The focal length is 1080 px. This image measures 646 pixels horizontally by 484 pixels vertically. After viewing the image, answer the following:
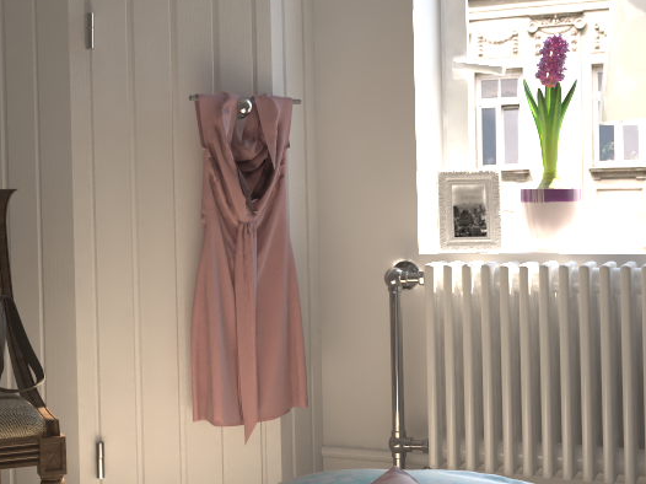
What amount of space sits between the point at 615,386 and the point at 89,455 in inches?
50.5

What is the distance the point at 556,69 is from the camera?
2843 millimetres

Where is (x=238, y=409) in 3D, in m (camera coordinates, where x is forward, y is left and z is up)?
(2.68, 0.21, -0.41)

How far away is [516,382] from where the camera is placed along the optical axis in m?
2.76

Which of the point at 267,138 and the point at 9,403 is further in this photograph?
the point at 267,138

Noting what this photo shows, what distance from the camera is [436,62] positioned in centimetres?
310

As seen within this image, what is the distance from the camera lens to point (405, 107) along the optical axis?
9.57ft

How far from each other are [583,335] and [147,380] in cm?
105

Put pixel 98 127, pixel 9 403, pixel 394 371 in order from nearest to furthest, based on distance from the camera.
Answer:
pixel 9 403 < pixel 98 127 < pixel 394 371

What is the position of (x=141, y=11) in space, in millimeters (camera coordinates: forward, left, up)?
(2613, 443, 563)

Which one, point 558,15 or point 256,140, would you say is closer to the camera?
point 256,140

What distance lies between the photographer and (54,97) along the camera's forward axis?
2.57 meters

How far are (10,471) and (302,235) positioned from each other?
3.15ft

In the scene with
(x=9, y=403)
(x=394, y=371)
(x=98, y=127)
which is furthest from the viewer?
(x=394, y=371)

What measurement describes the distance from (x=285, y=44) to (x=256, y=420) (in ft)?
3.18

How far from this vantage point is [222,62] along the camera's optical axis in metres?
2.70

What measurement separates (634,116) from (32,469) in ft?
5.56

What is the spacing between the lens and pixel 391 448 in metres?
2.86

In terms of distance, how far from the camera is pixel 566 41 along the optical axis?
286 centimetres

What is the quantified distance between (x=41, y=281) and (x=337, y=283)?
0.83 meters

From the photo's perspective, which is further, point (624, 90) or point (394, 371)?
point (394, 371)

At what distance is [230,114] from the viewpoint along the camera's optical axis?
8.67 ft

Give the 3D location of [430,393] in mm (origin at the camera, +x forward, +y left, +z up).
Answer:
(2764, -270, -381)
